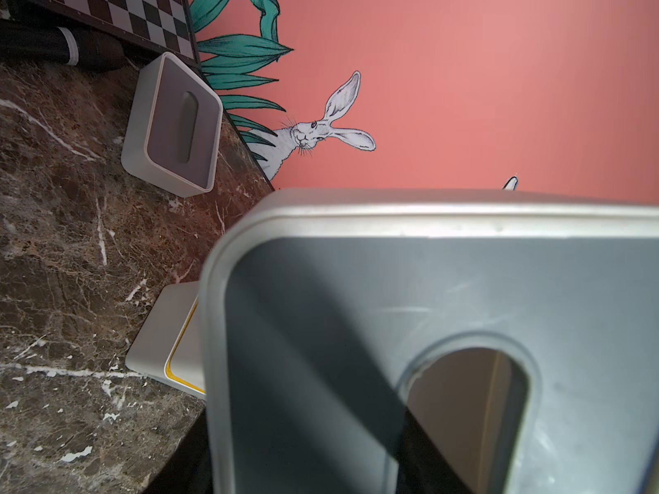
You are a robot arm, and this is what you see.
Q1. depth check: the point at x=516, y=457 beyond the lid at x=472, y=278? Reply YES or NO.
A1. YES.

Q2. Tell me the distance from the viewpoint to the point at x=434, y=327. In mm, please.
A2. About 71 millimetres.

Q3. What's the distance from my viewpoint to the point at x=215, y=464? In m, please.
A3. About 0.063 metres.

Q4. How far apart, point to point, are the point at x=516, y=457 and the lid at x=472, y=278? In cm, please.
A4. About 5.9 centimetres.

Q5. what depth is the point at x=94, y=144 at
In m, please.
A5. About 0.340 metres.

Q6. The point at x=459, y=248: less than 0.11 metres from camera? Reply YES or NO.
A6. YES.

